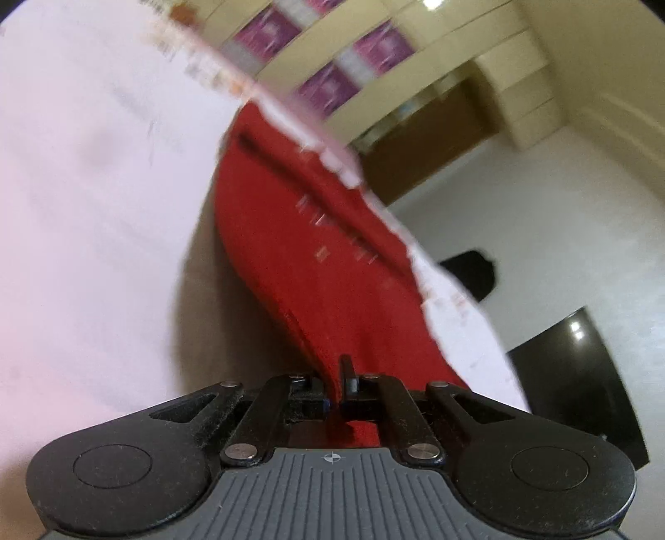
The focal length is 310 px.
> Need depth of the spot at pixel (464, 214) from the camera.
308.4 cm
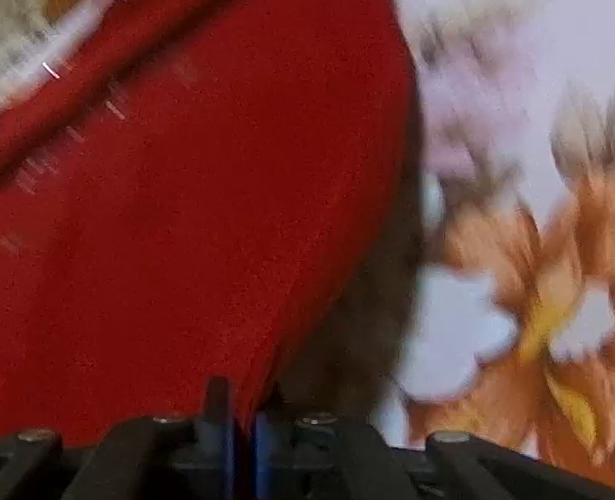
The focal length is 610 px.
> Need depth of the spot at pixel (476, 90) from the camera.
21.0 cm
